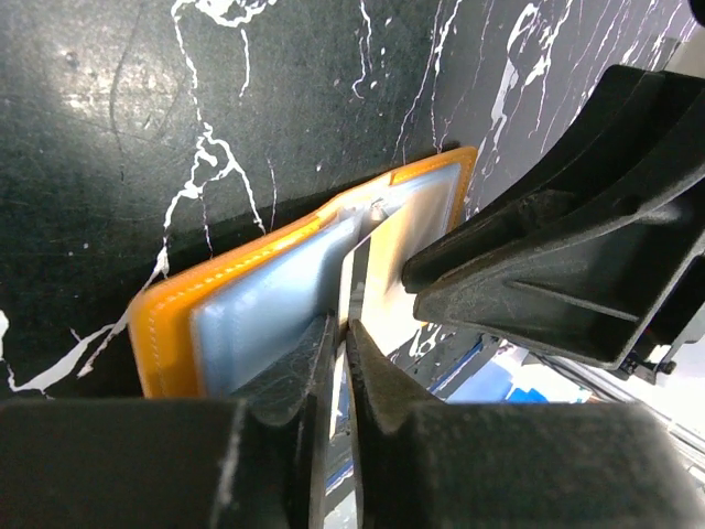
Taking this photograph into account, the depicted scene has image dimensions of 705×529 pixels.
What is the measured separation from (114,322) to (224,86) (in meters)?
0.06

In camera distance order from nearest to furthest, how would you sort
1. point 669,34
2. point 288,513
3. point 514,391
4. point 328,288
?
point 288,513
point 328,288
point 669,34
point 514,391

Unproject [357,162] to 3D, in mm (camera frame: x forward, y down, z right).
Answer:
(140, -34, 4)

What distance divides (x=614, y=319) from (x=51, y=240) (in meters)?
0.18

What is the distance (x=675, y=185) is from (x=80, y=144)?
0.512 feet

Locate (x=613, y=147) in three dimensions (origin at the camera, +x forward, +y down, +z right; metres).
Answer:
(0.165, -0.047, 0.104)

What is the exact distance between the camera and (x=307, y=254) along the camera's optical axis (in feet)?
0.41

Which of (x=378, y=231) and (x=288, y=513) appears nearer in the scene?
(x=288, y=513)

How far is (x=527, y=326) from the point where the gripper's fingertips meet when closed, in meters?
0.08

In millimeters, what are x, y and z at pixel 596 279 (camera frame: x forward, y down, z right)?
(160, 4, 94)

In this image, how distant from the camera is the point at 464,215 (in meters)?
0.23

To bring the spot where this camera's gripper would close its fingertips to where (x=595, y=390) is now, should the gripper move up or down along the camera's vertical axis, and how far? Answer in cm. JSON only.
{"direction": "down", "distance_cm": 19.7}

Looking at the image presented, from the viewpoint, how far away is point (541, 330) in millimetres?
172

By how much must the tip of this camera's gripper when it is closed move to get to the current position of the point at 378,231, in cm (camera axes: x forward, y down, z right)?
(0.6, -3.2, 1.4)

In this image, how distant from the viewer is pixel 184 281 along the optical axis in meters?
0.10

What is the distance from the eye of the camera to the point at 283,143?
11.3cm

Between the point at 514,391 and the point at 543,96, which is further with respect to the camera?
the point at 514,391

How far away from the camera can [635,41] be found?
30.7cm

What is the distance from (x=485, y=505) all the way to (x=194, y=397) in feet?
0.33

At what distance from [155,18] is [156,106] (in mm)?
15

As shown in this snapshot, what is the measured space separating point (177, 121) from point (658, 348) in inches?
7.02

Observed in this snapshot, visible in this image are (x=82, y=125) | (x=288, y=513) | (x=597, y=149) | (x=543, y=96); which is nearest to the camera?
(x=288, y=513)

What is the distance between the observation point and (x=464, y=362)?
1.366 ft

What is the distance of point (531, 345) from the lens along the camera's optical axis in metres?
0.17

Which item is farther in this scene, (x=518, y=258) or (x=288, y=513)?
(x=518, y=258)

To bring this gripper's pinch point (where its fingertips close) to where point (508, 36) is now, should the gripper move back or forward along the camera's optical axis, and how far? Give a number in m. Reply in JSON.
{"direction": "forward", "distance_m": 0.022}

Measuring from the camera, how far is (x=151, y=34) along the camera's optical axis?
7.7 centimetres
